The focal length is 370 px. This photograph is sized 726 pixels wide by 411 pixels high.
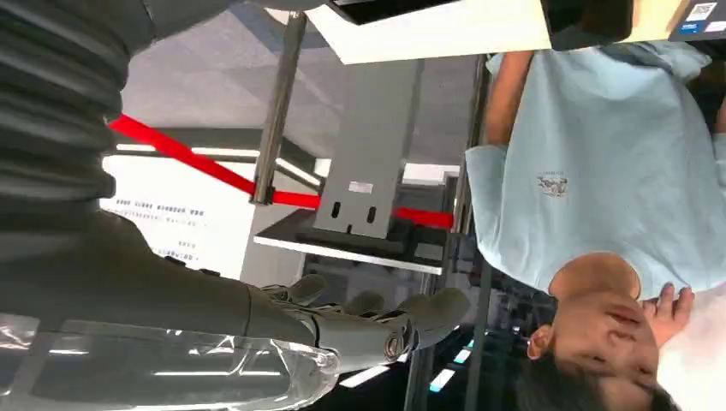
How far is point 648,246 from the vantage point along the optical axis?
59.0cm

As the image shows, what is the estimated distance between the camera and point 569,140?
663 mm

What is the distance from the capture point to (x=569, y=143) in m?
0.66
